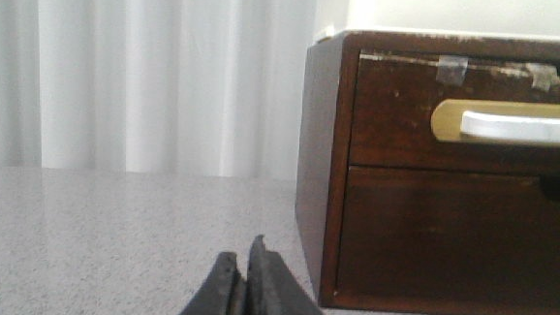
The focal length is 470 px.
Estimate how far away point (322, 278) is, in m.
0.37
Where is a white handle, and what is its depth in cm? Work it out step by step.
Location: (503, 128)
Edges: (509, 143), (511, 117)
Apparent span = √((511 - 509)² + (143 - 117)²) = 26 px
Actual span ≈ 1.7 cm
Depth = focal length · actual span / apparent span = 470 · 1.7 / 26 = 30.7 cm
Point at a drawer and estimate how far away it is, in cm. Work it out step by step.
Location: (436, 241)
Edges: (446, 312), (454, 173)
Apparent span = √((454 - 446)² + (312 - 173)²) = 139 px
Actual span ≈ 11.1 cm
Depth = focal length · actual span / apparent span = 470 · 11.1 / 139 = 37.5 cm
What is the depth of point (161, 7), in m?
0.72
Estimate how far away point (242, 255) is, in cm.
47.8
